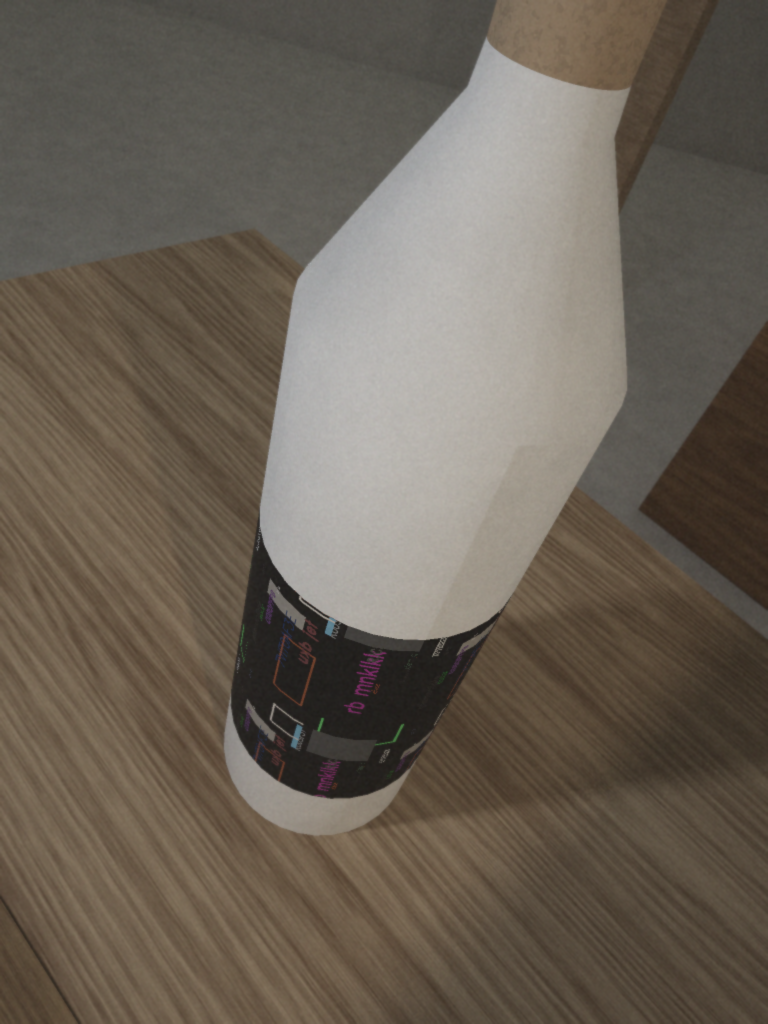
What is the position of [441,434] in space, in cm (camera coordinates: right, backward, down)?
(1.2, -16.2, -1.7)

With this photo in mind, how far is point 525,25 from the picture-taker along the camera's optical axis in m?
0.135

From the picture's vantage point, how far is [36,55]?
2.312 meters

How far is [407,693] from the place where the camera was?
0.796 feet

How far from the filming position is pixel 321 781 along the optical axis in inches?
11.33

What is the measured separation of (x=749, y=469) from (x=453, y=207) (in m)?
1.286

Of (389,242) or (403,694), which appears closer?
(389,242)

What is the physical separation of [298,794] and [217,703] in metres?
0.077

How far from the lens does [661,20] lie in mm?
1364

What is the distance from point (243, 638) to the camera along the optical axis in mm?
275

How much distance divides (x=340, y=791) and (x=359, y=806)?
0.072 ft

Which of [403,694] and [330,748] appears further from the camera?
[330,748]

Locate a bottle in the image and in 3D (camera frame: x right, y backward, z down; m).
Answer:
[434,414], at (0.011, -0.161, -0.021)

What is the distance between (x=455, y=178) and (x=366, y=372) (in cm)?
4.3

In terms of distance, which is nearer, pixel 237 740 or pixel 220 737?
pixel 237 740

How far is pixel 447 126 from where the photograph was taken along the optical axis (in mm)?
153

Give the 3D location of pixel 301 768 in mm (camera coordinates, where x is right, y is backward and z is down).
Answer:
(-31, -284, 97)

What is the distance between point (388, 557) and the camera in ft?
0.632
